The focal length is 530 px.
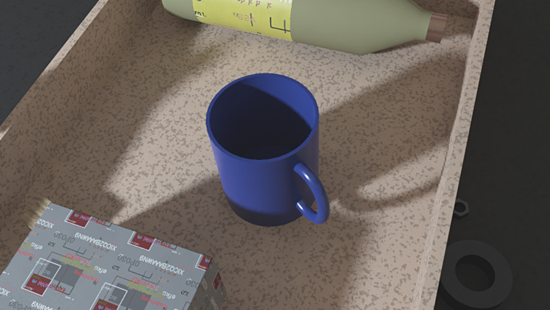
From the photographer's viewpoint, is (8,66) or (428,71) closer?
(428,71)

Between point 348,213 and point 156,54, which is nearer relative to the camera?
point 348,213

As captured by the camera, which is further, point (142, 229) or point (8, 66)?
point (8, 66)

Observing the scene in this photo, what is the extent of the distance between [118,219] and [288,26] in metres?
0.265

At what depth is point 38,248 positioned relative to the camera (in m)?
0.408

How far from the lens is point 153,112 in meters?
0.577

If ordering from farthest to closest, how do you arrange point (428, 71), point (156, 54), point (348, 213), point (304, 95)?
point (156, 54) > point (428, 71) > point (348, 213) > point (304, 95)

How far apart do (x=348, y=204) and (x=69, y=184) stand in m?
0.277

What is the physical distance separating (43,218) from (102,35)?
0.241 meters

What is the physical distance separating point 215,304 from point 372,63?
32.0 centimetres

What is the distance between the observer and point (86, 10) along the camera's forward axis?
2.239ft

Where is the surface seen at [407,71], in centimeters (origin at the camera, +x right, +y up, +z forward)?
(14.6, 9.3, 58.7)

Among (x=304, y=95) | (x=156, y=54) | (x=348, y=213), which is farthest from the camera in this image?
(x=156, y=54)

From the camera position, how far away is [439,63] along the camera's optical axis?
59.0 centimetres

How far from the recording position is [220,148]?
412mm

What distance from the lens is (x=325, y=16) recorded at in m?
0.549

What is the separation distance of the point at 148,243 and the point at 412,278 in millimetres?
224

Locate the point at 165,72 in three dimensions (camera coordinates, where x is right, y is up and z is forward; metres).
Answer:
(-0.126, 0.094, 0.608)

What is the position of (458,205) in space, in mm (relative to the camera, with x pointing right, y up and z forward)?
(170, -47, 494)

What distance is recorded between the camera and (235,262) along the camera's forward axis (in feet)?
1.555

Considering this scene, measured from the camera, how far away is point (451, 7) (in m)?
0.623

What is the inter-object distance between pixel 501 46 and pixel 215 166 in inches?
13.82

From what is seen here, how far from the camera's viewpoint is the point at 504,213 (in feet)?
1.600
